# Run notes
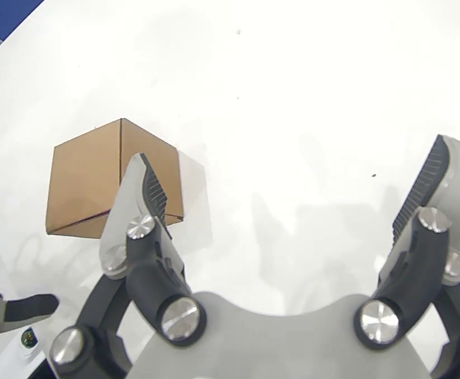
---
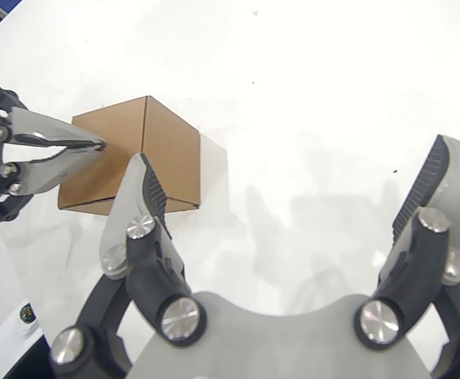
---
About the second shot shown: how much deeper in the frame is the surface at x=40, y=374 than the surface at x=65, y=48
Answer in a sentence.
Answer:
The surface at x=40, y=374 sits 13.0 inches further back.
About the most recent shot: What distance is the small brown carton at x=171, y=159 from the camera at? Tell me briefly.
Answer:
Roughly 9.3 inches.
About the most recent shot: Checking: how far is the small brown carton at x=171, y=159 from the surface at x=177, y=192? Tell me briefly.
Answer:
Straight line: 1.1 inches.
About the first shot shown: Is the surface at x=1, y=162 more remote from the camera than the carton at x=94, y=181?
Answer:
Yes.
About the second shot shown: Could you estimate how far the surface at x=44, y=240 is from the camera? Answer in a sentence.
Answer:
It's about 13.3 inches away.
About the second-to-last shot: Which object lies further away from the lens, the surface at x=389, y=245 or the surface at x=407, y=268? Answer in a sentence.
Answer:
The surface at x=389, y=245 lies farther out.
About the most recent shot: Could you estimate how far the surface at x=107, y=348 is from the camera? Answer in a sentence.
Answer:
I'd estimate 3.1 inches.
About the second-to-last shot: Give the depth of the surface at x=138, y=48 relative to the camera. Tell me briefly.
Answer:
Around 15.6 inches.
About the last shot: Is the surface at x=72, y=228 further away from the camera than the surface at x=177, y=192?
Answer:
Yes.
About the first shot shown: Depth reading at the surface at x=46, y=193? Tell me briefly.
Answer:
Estimated at 15.0 inches.
